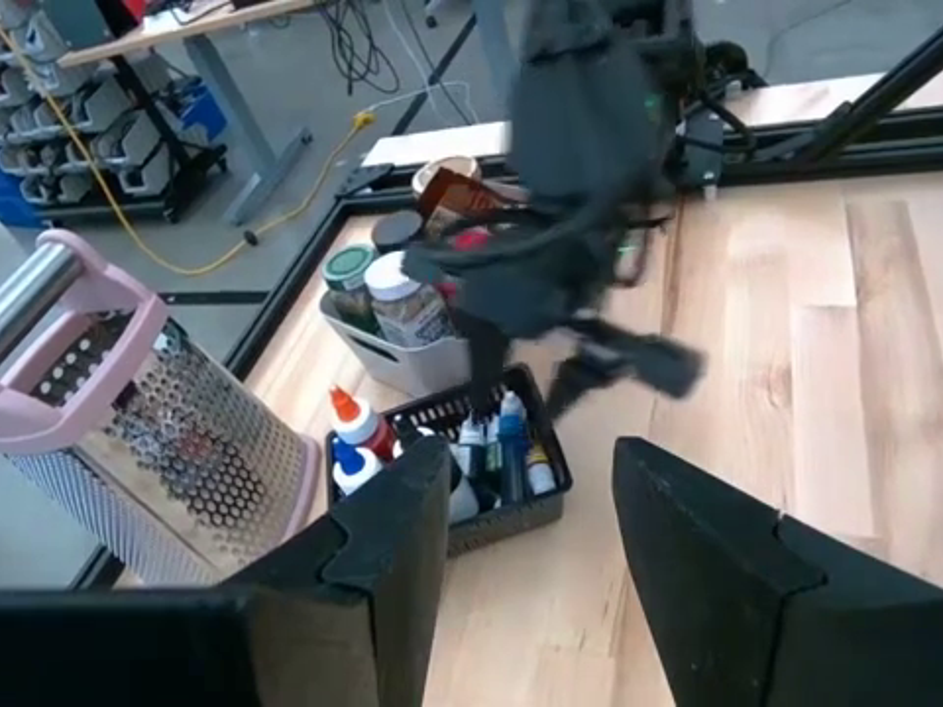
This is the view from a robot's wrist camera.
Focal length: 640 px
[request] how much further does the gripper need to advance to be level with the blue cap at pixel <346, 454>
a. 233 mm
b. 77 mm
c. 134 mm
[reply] a
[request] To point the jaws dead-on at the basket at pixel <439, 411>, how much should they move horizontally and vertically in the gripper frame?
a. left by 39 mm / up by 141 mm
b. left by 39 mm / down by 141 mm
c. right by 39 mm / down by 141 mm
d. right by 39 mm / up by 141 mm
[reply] b
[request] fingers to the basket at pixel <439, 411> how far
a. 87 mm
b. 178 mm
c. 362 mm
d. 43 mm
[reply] c
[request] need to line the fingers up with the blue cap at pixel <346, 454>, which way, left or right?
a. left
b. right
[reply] a
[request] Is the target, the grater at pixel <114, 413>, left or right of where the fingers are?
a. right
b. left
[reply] b
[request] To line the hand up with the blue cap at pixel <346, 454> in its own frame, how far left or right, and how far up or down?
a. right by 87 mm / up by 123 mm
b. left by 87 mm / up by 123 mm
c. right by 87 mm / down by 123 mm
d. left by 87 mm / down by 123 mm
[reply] d
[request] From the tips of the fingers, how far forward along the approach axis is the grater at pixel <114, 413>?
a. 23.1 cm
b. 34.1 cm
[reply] a
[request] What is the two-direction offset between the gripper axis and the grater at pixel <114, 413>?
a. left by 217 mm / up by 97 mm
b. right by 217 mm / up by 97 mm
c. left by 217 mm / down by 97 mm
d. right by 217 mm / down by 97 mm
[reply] c
